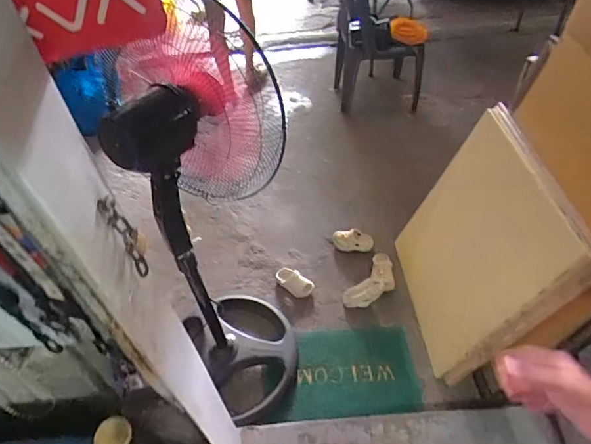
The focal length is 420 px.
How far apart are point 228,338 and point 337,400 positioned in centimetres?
42.2

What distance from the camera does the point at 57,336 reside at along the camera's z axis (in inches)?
22.65

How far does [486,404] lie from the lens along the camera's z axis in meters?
1.327

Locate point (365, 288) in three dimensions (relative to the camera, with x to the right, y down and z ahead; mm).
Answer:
(263, 249, 1600)

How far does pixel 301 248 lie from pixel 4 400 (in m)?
1.363

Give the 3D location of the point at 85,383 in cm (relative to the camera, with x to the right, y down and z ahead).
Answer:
(-34.9, 26.9, 69.3)

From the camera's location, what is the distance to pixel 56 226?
380mm

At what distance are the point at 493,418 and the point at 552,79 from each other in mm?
987

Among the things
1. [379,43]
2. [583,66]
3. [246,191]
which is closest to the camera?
[246,191]

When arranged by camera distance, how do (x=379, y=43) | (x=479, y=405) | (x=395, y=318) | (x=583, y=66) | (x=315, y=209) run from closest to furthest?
(x=583, y=66) → (x=479, y=405) → (x=395, y=318) → (x=315, y=209) → (x=379, y=43)

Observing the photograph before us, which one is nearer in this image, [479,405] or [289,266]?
[479,405]

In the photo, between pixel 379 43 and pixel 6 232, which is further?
pixel 379 43

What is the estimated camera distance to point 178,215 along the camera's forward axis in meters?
0.997

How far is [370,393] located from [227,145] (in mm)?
984

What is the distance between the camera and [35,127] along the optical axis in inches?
14.96

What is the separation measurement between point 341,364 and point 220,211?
0.898 metres

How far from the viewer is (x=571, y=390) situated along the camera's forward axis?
486 mm

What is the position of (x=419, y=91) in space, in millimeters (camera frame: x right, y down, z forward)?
(722, -761, 2499)

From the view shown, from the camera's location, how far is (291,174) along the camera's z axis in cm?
218.1

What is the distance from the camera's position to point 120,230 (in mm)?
512

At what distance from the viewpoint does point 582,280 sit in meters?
0.984

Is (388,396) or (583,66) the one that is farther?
(388,396)

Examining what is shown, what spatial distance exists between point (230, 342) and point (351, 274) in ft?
1.875
